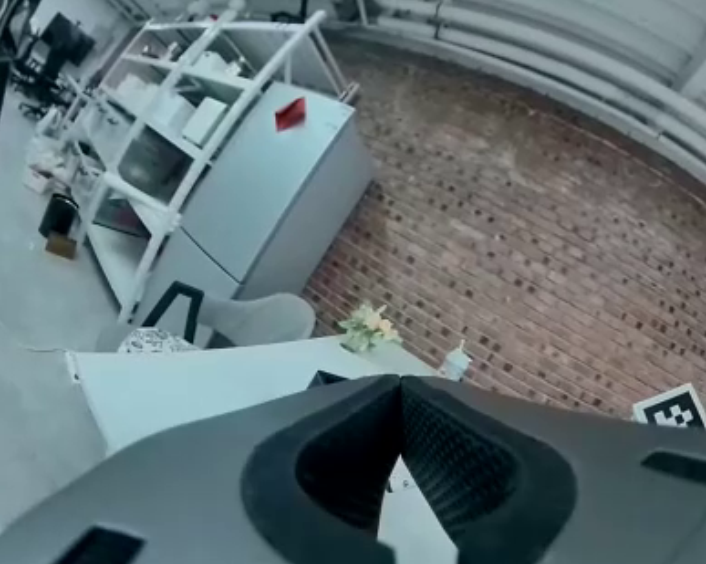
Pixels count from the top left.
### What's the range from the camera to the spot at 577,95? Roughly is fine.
about 106 centimeters

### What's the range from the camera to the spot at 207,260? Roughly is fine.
about 115 centimeters

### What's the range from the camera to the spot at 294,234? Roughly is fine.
about 122 centimeters

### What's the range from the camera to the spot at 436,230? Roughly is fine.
about 145 centimeters

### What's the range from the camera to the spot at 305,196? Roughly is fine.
about 112 centimeters

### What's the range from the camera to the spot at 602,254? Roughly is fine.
about 112 centimeters

